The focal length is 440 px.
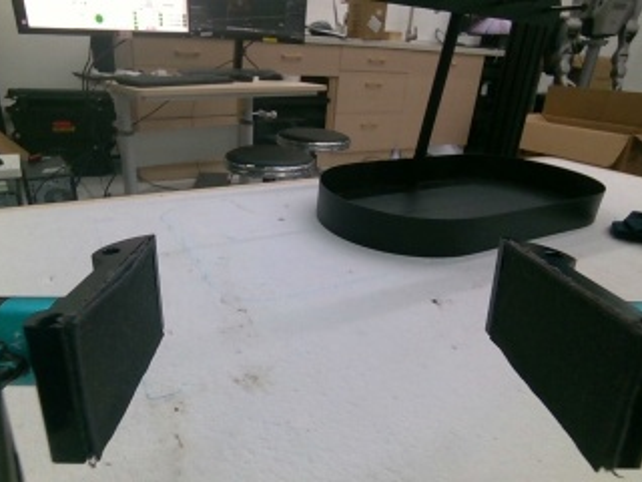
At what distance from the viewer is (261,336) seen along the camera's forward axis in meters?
0.22

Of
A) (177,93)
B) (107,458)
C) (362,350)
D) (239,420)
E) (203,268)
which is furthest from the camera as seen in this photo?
(177,93)

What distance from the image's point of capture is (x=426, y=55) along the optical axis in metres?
2.56

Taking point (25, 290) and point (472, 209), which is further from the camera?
point (472, 209)

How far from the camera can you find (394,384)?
20.0 cm

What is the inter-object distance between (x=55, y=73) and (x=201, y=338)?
9.159 ft

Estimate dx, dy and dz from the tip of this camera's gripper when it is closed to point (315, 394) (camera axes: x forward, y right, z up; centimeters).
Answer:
(7.5, -0.3, -6.0)

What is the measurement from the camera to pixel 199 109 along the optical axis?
6.204 feet

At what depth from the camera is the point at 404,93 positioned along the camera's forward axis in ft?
8.40

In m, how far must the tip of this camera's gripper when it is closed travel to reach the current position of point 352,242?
0.25

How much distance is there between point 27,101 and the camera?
1.92m

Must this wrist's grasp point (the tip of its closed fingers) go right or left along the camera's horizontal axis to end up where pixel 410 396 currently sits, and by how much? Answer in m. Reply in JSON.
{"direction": "right", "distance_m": 0.038}

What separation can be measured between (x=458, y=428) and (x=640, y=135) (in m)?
1.95

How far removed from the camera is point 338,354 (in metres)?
0.22

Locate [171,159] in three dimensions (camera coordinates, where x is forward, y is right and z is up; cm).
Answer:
(188.4, -66.9, 36.3)

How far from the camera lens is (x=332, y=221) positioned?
1.191 ft

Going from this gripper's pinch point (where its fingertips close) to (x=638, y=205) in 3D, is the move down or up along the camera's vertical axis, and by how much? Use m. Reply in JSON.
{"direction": "up", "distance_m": 0.046}

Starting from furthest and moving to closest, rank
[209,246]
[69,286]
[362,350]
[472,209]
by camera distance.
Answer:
[472,209] > [209,246] > [69,286] > [362,350]

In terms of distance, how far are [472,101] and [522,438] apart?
2885 millimetres

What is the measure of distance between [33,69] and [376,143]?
2.00 metres

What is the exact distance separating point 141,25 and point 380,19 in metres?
1.55

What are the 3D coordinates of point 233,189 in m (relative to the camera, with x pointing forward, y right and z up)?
(0.477, -0.098, 0.057)

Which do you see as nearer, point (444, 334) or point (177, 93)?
point (444, 334)

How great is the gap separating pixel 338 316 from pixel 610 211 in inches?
14.95

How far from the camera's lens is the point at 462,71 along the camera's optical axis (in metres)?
2.65

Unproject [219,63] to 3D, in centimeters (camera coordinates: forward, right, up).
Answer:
(188.8, -45.2, 78.9)

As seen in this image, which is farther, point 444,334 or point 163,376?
point 444,334
